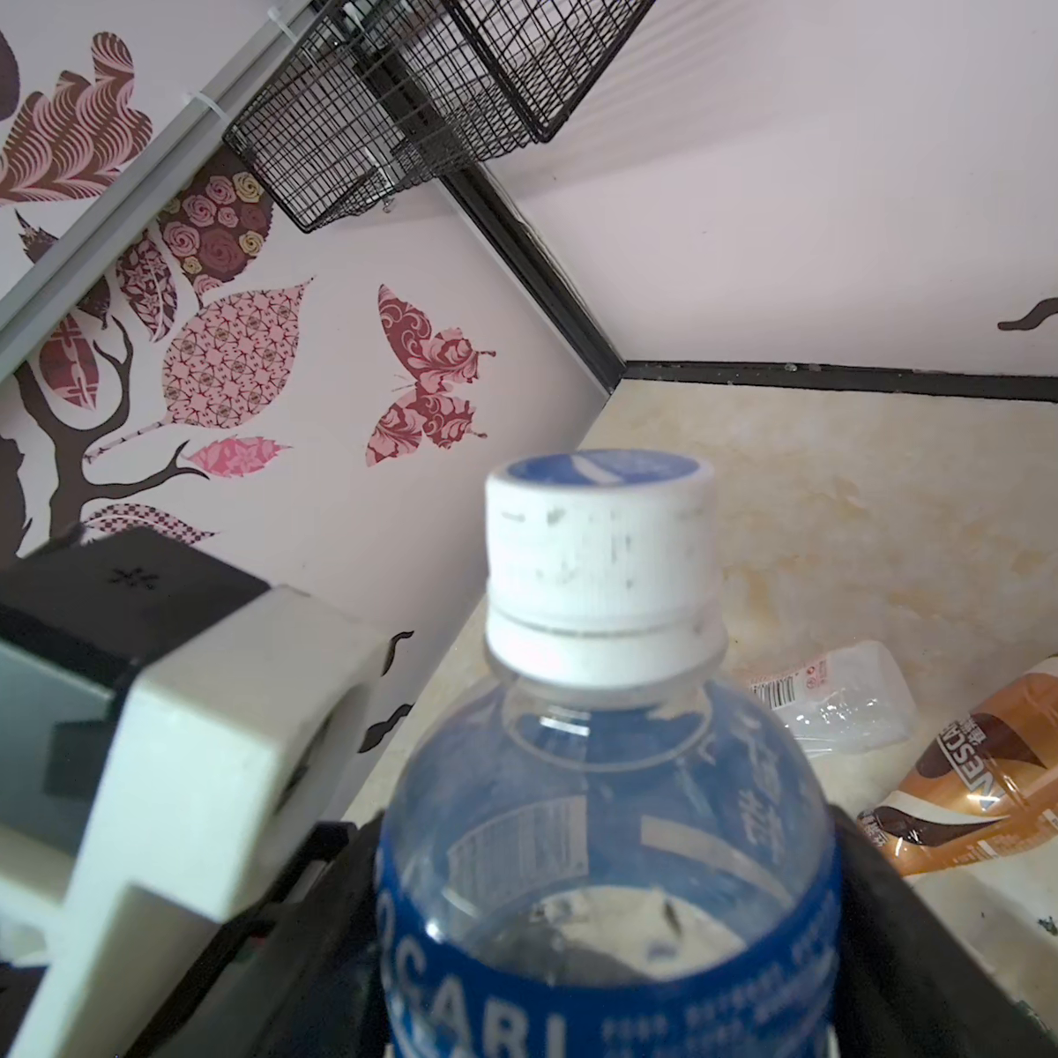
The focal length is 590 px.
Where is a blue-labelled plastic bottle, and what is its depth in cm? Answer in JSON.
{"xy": [610, 846], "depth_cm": 6.4}
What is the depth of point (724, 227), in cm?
52.1
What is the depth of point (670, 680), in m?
0.071
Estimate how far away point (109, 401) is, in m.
0.493
